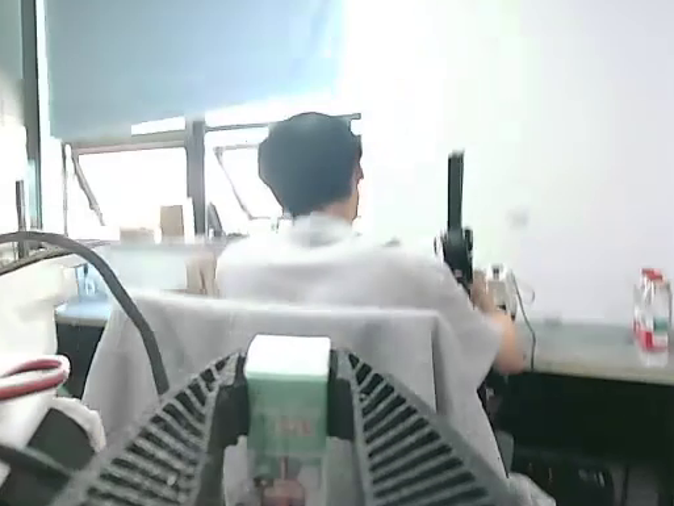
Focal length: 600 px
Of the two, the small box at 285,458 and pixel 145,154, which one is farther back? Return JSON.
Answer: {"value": "pixel 145,154"}
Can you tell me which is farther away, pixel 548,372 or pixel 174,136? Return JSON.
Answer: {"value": "pixel 174,136"}
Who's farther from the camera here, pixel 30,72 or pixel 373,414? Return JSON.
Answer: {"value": "pixel 30,72"}
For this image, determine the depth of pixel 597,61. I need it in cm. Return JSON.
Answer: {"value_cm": 171}
